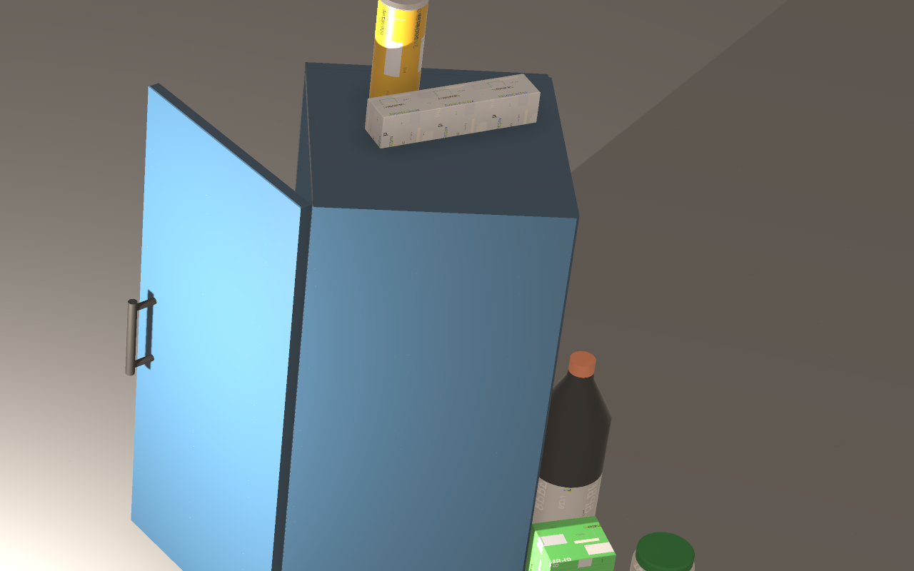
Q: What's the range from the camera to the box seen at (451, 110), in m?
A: Around 2.80 m
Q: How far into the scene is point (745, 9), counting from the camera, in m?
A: Around 4.42 m
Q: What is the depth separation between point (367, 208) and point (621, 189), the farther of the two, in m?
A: Around 1.23 m
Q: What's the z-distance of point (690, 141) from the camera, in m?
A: Around 4.05 m
